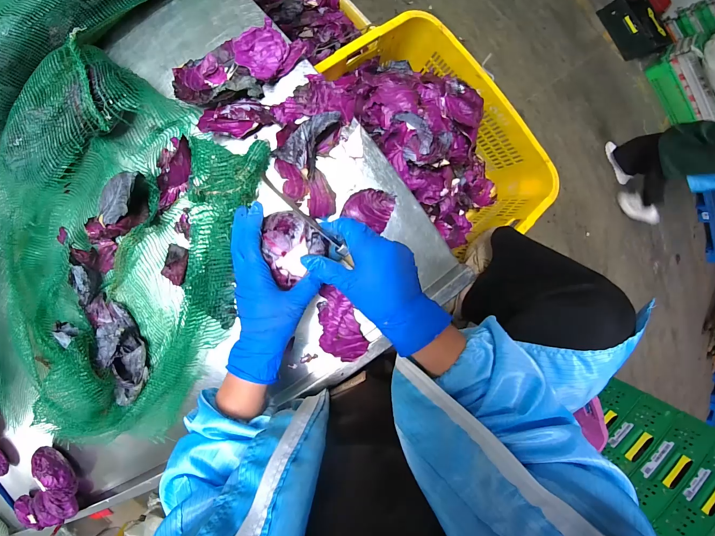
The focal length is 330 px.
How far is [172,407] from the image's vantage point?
42.5 centimetres

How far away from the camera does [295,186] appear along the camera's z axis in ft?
1.372

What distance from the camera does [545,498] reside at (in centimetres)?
15.8

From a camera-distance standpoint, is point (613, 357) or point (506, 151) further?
point (506, 151)

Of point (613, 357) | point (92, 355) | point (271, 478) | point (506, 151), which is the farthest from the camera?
point (506, 151)

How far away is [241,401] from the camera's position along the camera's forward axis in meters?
0.323

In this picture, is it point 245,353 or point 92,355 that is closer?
point 245,353

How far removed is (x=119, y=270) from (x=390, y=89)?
0.613 m

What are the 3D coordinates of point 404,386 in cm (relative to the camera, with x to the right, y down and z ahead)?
(4.8, 11.9, 31.4)

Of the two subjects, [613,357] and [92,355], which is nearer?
[613,357]

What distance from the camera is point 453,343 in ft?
1.061

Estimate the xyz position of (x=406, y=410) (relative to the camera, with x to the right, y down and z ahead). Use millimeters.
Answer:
(46, 132, 284)

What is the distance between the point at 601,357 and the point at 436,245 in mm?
278

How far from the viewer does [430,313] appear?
32.7cm

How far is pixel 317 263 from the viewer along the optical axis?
34.1 centimetres

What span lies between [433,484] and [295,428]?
0.144 meters

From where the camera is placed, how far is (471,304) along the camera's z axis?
578 millimetres

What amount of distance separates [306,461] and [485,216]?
2.810ft

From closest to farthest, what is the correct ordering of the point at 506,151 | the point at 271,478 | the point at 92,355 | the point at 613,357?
the point at 271,478 → the point at 613,357 → the point at 92,355 → the point at 506,151

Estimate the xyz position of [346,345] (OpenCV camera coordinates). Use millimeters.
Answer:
(-15, 105, 444)

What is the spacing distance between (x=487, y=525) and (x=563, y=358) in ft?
0.660

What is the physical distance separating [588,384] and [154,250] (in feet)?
1.914

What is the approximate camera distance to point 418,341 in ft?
1.052
